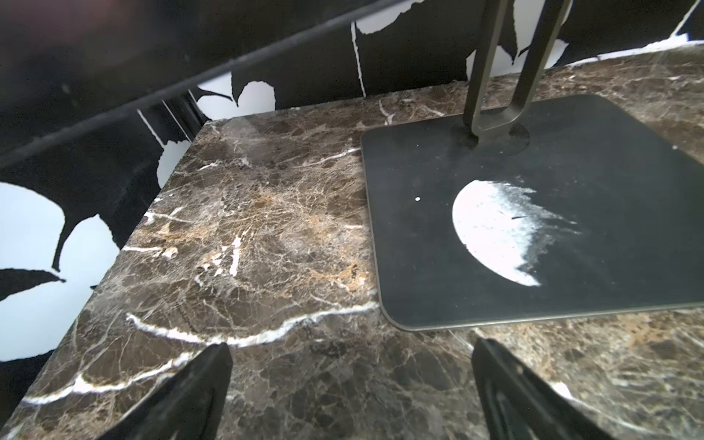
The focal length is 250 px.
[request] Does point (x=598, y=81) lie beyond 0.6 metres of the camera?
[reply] no
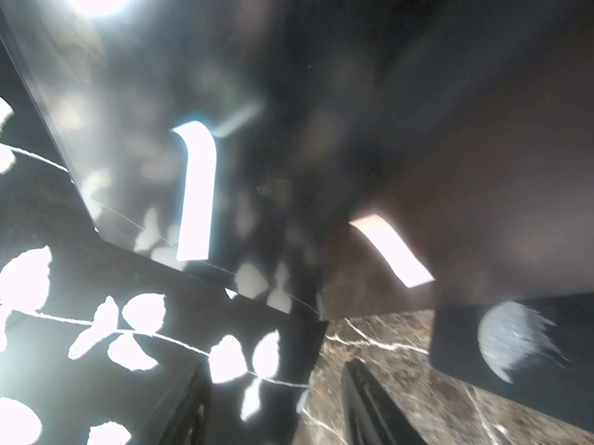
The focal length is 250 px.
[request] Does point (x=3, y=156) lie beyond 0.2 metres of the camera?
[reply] yes
